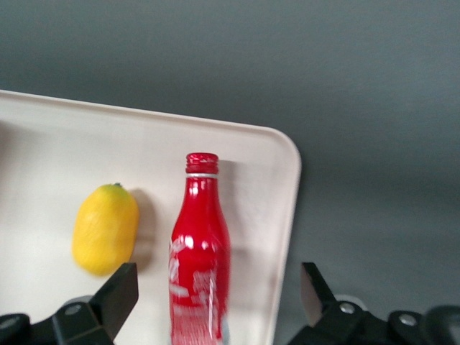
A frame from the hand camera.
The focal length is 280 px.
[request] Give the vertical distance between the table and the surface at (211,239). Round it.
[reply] Approximately 5 centimeters.
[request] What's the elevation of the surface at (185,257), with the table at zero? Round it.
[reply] Approximately 6 centimeters.
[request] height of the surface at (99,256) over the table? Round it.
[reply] Approximately 6 centimeters.
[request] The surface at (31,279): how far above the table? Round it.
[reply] Approximately 0 centimeters.
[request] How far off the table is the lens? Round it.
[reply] Approximately 28 centimeters.
